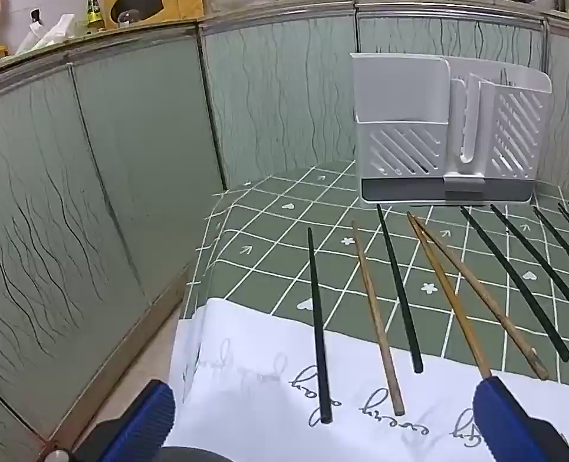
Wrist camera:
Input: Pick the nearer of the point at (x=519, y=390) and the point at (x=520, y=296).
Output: The point at (x=519, y=390), I think.
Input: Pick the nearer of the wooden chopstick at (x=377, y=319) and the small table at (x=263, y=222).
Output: The wooden chopstick, I think.
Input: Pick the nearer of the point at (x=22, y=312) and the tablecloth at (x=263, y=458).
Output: The tablecloth at (x=263, y=458), I think.
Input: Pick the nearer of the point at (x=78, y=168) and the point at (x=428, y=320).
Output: The point at (x=428, y=320), I think.
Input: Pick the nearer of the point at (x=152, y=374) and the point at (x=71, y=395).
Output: The point at (x=71, y=395), I think.
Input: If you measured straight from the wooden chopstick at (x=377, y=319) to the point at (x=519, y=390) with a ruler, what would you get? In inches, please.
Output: It's about 5.1 inches.
